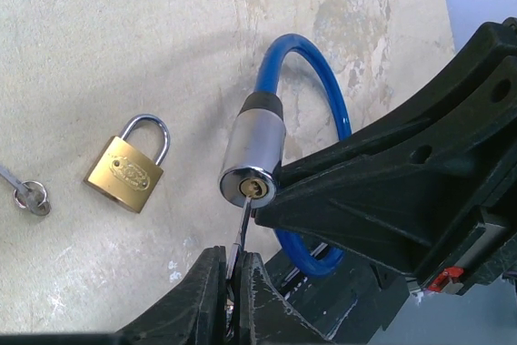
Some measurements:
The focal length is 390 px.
Find the true width of the brass padlock. Use inches. -> ~1.4 in
What's the camera depth reading for the key located at (31, 193) in inches? -> ~7.9 in
